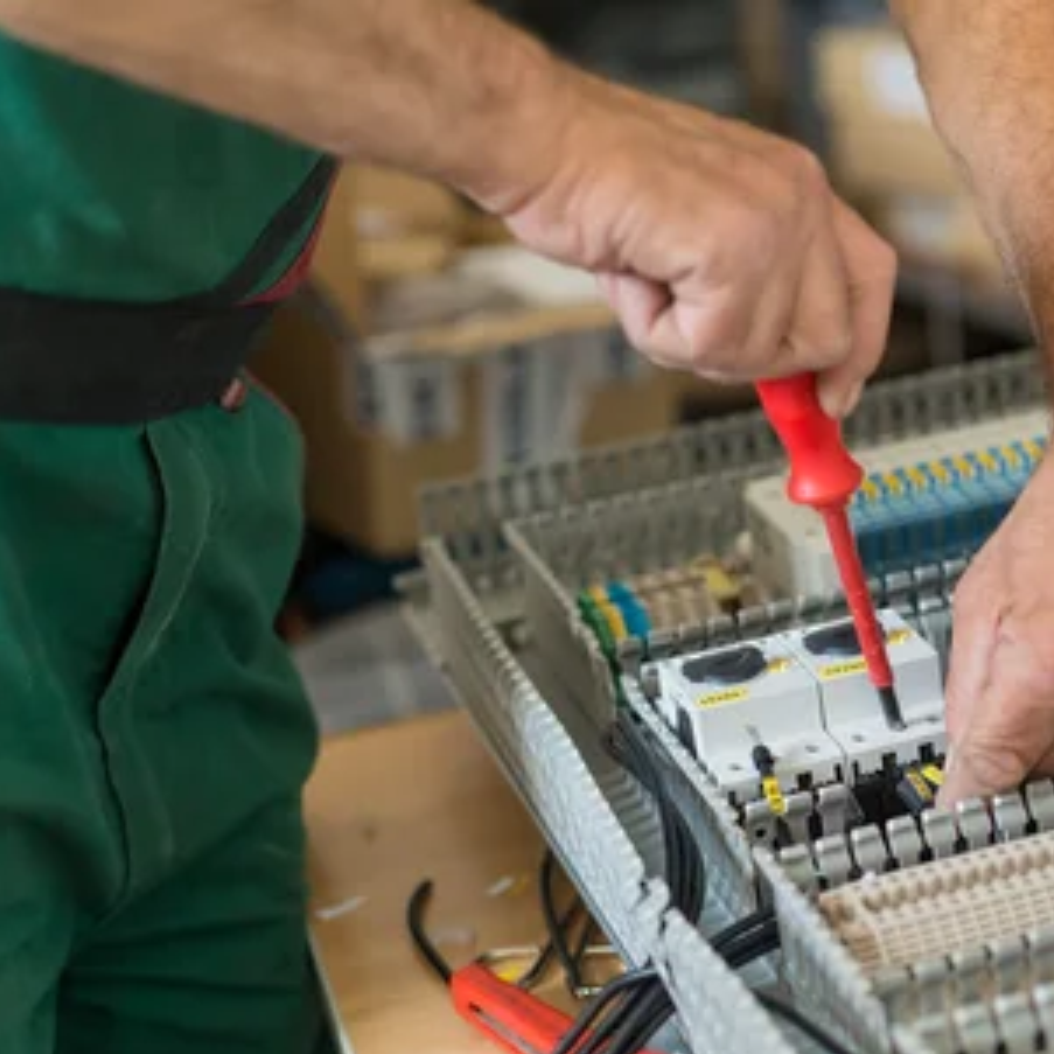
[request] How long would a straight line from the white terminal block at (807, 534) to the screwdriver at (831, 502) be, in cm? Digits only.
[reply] 19
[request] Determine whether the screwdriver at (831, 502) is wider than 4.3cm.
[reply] No.
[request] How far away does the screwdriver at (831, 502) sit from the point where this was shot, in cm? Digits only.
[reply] 133
